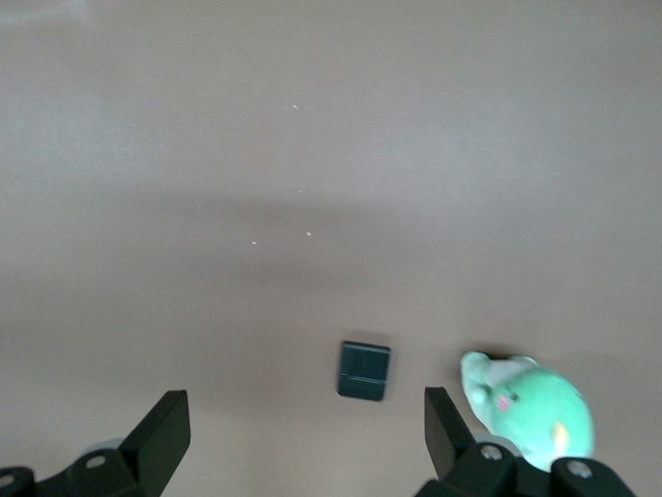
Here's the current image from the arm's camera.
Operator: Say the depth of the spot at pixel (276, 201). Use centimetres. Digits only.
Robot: 57.9
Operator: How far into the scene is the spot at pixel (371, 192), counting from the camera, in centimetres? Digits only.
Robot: 56.2
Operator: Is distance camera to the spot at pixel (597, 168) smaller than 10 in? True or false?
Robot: false
